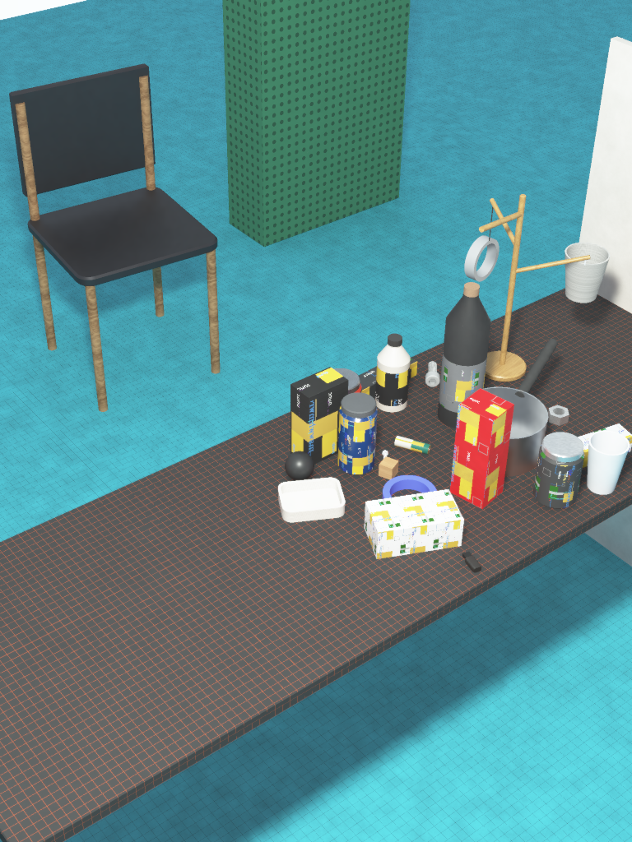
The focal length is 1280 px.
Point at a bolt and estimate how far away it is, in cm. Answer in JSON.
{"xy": [432, 375], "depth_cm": 270.5}
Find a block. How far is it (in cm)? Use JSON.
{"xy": [388, 468], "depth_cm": 246.1}
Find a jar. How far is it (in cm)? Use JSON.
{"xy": [559, 469], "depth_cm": 235.2}
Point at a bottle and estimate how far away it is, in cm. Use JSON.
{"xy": [463, 353], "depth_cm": 249.9}
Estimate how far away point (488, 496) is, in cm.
240.6
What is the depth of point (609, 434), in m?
2.44
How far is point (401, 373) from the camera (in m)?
2.60
